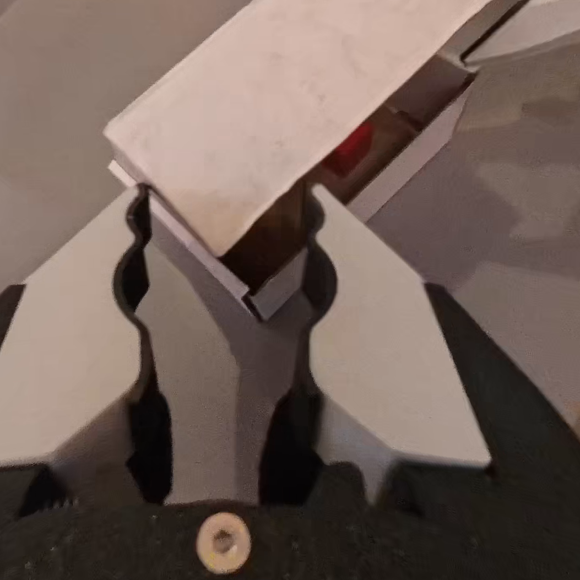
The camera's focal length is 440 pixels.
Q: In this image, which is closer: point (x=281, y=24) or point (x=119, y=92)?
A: point (x=281, y=24)
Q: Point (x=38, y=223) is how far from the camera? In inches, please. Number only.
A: 10.5
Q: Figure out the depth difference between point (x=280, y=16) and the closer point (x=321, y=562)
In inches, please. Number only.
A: 3.0
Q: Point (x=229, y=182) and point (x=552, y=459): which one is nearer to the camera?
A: point (x=552, y=459)
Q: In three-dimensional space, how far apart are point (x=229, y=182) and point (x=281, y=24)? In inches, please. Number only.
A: 2.1
